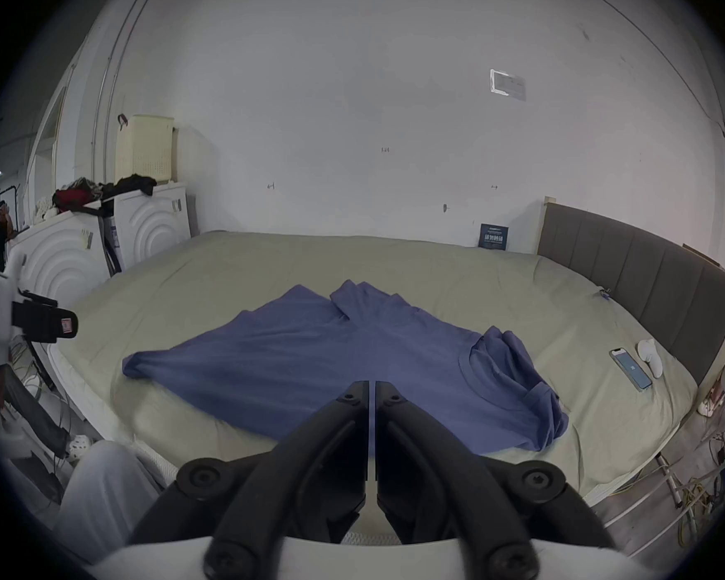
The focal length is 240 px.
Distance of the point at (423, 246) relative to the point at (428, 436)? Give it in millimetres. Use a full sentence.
The distance separating the point at (428, 436) and the point at (423, 246) is roughly 1025 millimeters.

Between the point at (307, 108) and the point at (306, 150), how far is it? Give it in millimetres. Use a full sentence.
From the point at (306, 150) to the point at (307, 108) it is 245 millimeters.

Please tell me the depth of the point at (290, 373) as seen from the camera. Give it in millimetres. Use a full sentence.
The point at (290, 373) lies at roughly 340 millimeters from the camera.

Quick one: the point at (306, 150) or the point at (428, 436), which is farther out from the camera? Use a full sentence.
Of the point at (428, 436) and the point at (306, 150), the one farther from the camera is the point at (306, 150).

